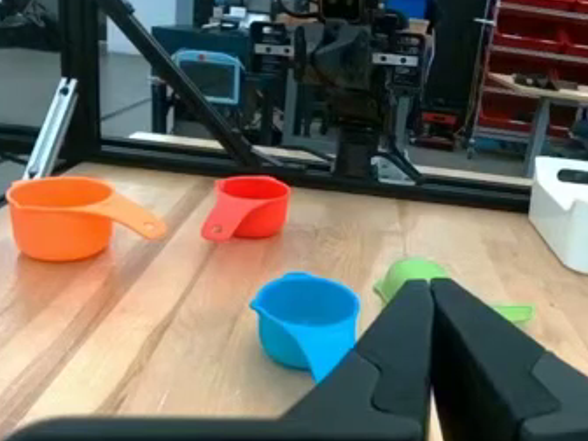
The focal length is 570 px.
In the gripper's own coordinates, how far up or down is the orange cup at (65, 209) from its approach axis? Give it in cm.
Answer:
10.8 centimetres down
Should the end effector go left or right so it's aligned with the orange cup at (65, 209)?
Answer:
left
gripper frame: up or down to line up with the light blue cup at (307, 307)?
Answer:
down
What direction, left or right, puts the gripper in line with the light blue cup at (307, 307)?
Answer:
left
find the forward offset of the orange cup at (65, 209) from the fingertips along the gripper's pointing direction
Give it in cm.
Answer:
32.9 centimetres
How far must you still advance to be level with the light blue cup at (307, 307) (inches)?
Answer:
10.7 inches
